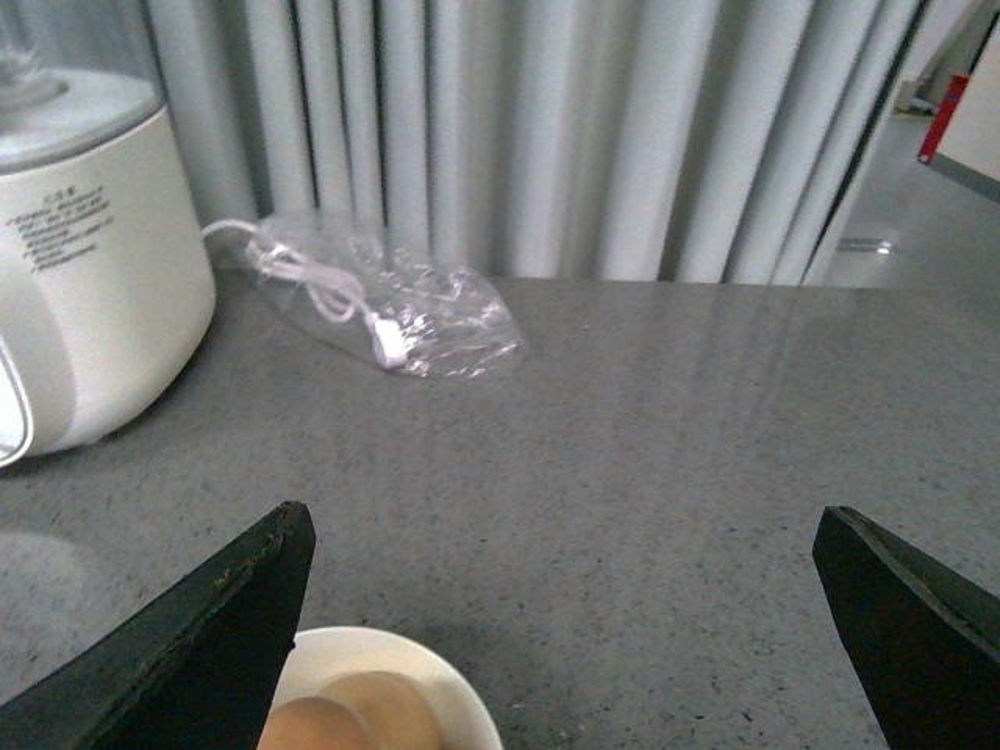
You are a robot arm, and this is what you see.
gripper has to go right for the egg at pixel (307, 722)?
No
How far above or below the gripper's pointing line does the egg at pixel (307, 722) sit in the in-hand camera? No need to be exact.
Down: 4 in
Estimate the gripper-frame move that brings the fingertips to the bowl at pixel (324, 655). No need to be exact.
Left: 3 in; down: 5 in; forward: 3 in
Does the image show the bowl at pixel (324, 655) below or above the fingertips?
Below
